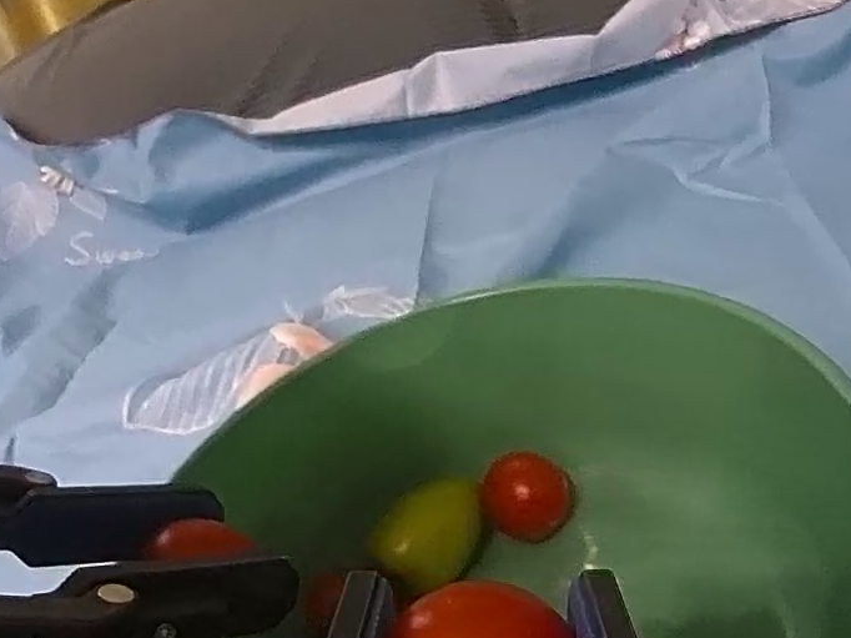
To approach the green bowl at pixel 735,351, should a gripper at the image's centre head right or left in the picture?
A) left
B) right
B)
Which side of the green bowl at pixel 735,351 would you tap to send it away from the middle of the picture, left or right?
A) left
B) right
A)
